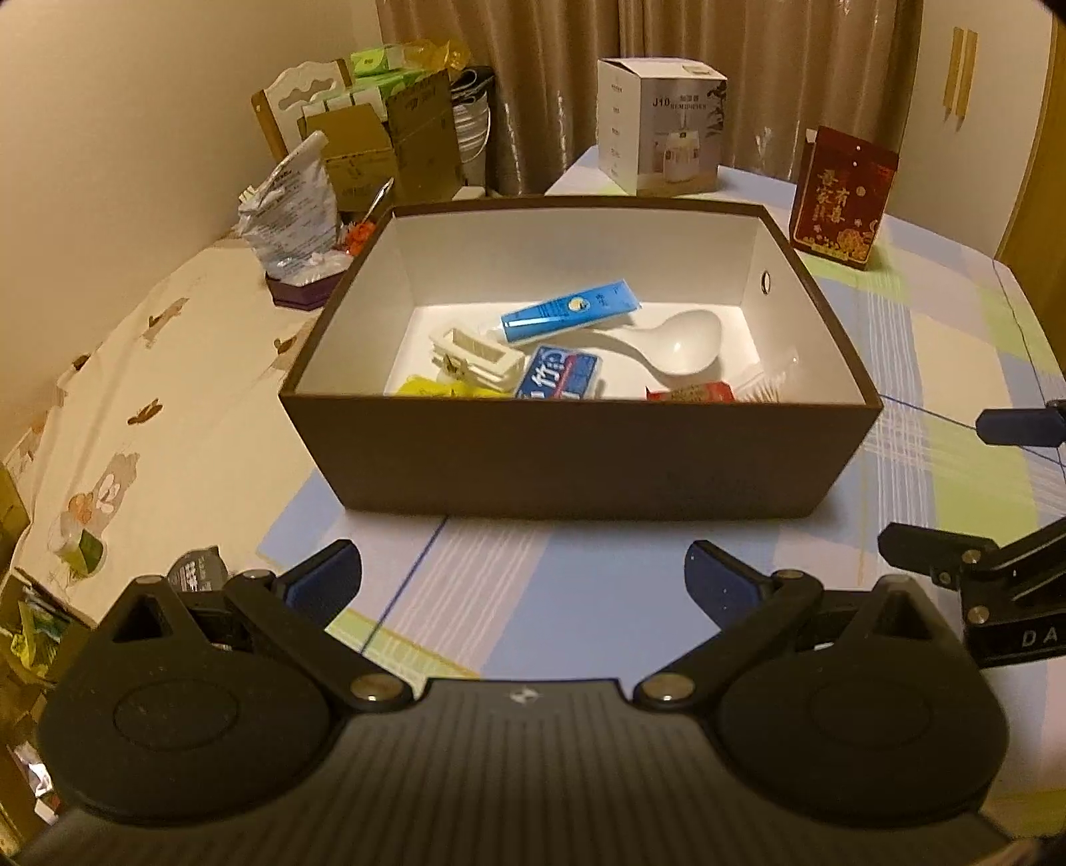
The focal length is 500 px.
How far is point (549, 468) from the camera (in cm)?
27.9
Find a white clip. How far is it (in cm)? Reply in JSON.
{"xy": [464, 356], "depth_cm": 39.4}
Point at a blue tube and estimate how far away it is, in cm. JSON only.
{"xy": [593, 305], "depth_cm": 42.0}
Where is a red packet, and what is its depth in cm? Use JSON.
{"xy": [845, 172], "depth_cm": 42.4}
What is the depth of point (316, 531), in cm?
33.3
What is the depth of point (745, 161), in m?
1.385
